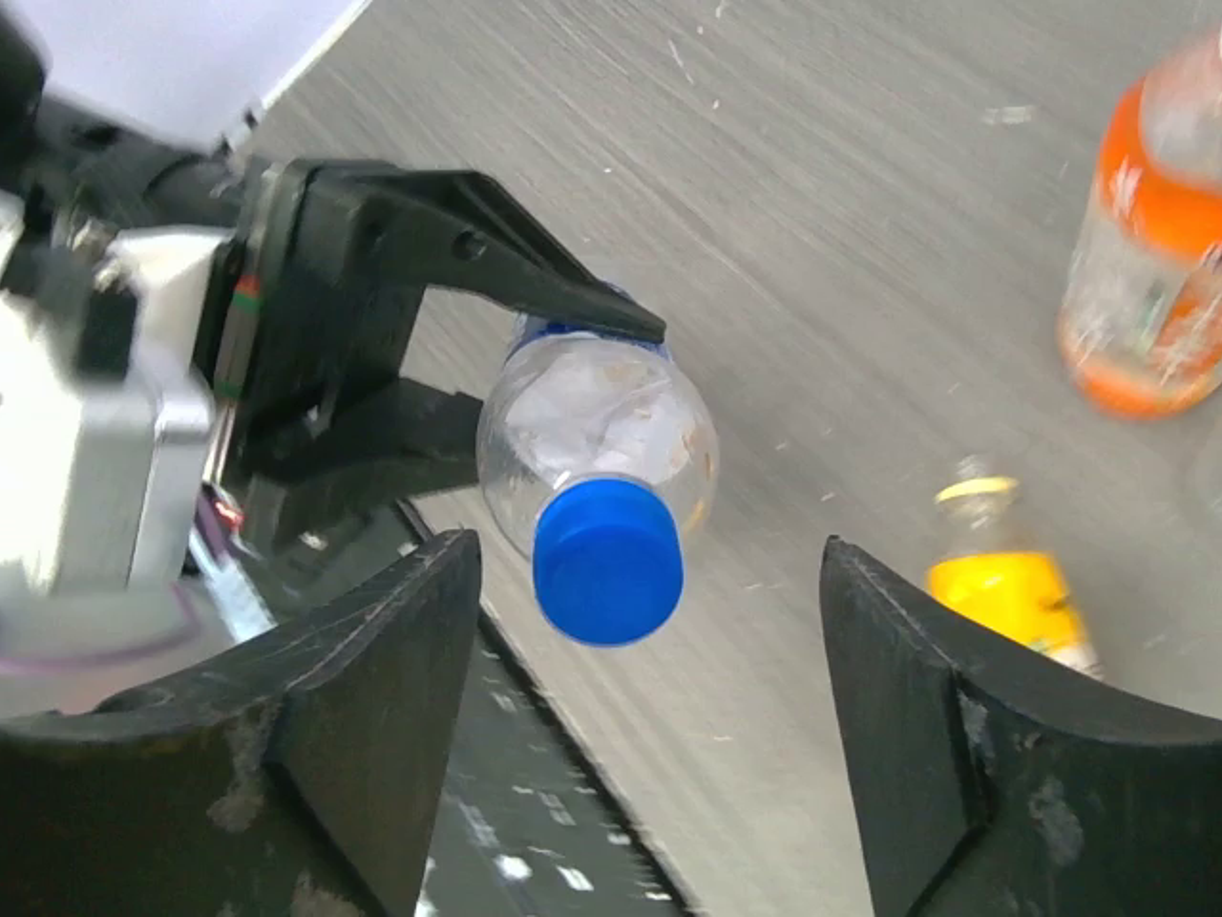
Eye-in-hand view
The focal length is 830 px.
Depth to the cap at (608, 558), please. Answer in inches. Close to 6.3in.
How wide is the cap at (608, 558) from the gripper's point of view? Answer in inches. Around 1.2in, I'd say.
